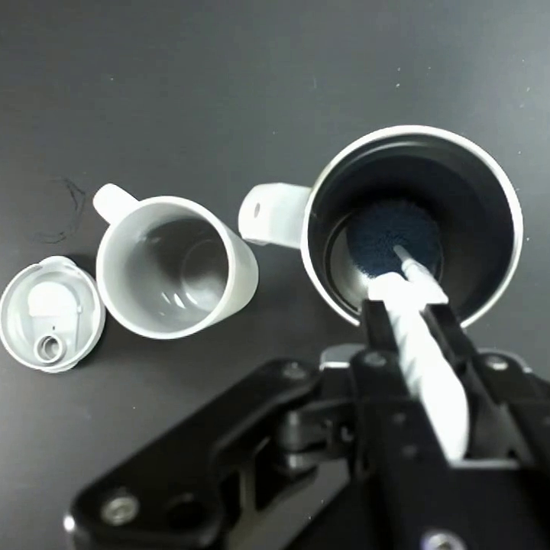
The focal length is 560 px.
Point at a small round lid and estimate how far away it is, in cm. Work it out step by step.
Location: (53, 310)
Edge pixels: (14, 278), (88, 352)
Size in pixels = √((88 - 14)² + (352 - 278)²) = 105 px
Physical size ≈ 8.9 cm
Depth = focal length · physical size / size in pixels = 560 · 8.9 / 105 = 47.5 cm
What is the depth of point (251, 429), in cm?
10.2
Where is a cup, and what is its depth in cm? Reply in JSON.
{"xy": [175, 262], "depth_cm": 44.4}
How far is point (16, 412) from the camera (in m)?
0.47
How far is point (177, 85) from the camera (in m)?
0.47
